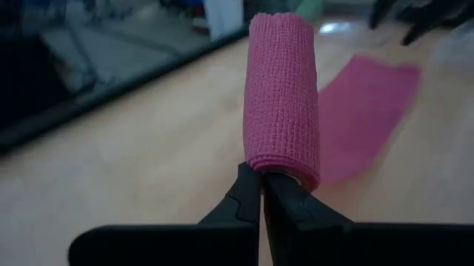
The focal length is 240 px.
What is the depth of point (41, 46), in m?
1.547
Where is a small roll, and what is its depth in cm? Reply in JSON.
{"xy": [280, 106], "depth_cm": 11.2}
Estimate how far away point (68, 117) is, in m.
0.327
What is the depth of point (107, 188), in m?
0.240
